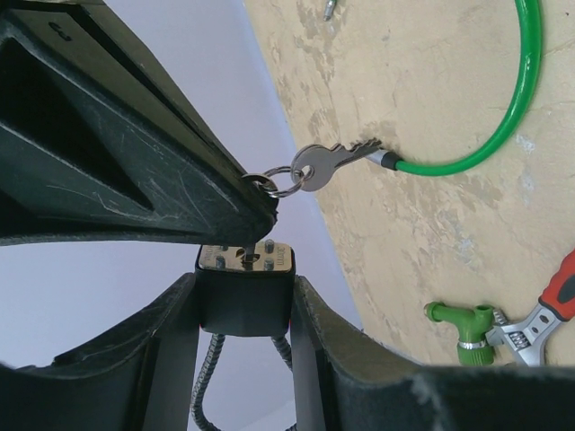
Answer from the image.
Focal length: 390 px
Measured from the camera, the farther of the surface at (417, 142) and the surface at (188, 164) is the surface at (417, 142).
From the camera's viewpoint, the farther of the surface at (535, 44) and the surface at (164, 82) is the surface at (535, 44).
The actual distance between the surface at (188, 164) and the surface at (352, 365) is close to 64 mm.
